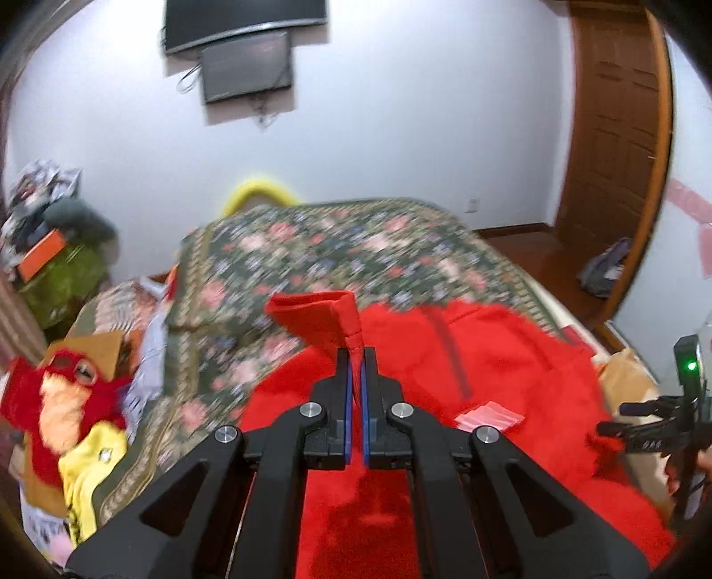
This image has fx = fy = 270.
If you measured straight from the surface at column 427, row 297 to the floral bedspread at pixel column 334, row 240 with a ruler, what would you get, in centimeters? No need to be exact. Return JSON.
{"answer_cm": 24}
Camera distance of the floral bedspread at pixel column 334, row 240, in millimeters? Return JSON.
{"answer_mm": 567}
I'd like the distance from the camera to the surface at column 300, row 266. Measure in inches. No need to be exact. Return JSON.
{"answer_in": 19}
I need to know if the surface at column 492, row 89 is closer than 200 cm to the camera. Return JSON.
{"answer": true}
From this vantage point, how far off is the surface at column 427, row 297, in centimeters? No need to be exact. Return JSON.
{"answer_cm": 44}
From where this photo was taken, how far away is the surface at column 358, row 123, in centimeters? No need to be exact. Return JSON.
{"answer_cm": 110}
